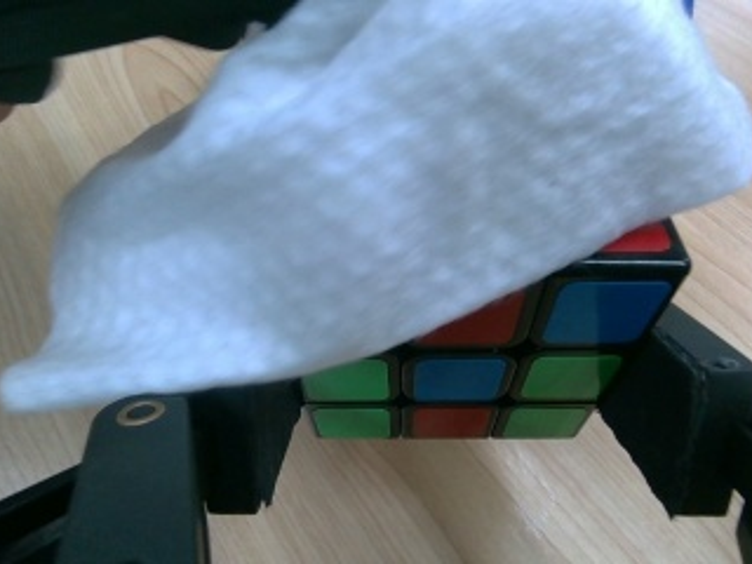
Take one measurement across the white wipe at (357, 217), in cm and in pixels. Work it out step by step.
Real span ≈ 4.6 cm
Opposite edges: (272, 31), (412, 336)
Span in pixels = sqrt((412 - 272)^2 + (336 - 31)^2) = 336 px
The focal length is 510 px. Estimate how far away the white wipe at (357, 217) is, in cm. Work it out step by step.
Depth = focal length * real span / span in pixels = 510 * 4.6 / 336 = 7.0 cm
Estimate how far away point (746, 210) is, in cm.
19.5
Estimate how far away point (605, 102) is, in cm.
6.3
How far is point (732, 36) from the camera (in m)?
0.255
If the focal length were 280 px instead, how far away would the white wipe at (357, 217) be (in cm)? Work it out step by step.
Depth = focal length * real span / span in pixels = 280 * 4.6 / 336 = 3.8 cm
